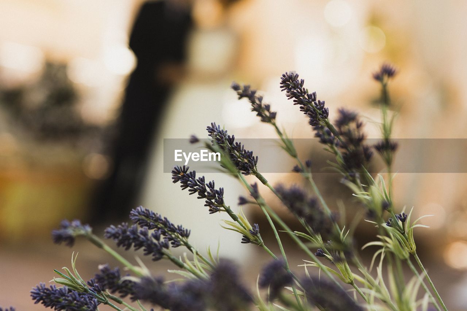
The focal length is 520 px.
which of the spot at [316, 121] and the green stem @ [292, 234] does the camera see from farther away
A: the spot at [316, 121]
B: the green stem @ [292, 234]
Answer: A
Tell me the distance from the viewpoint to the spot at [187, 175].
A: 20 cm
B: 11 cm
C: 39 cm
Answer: C
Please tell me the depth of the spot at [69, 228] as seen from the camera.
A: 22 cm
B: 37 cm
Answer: B
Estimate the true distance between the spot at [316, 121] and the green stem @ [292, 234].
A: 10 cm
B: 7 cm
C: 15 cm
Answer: A
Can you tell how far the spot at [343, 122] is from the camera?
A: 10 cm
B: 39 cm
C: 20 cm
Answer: B
